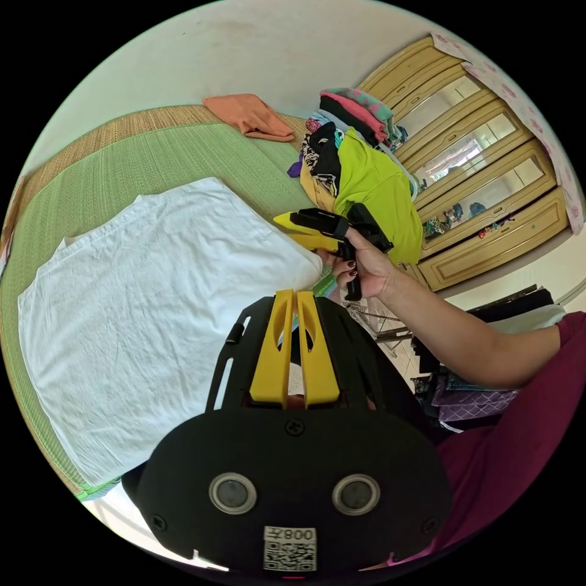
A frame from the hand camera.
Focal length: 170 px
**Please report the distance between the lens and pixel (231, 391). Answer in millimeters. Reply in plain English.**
The distance between the camera and pixel (231, 391) comes out to 61 millimeters.

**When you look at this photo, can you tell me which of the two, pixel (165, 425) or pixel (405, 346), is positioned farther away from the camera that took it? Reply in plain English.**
From the camera's viewpoint, the farther of pixel (165, 425) and pixel (405, 346) is pixel (405, 346).

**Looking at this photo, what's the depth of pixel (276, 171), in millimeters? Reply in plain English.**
Pixel (276, 171) lies at roughly 431 millimeters from the camera.

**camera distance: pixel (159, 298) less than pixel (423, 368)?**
Yes

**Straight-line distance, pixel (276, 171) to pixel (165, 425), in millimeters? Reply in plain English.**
The real-world distance between pixel (276, 171) and pixel (165, 425) is approximately 623 millimeters.

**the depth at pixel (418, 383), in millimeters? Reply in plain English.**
The scene depth at pixel (418, 383) is 675 millimeters.

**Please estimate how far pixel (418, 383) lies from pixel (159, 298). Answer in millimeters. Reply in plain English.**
In the real scene, pixel (418, 383) and pixel (159, 298) are separated by 1040 millimeters, point to point.

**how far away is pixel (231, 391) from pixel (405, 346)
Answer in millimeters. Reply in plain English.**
Measured point to point, pixel (405, 346) and pixel (231, 391) are 1950 millimeters apart.

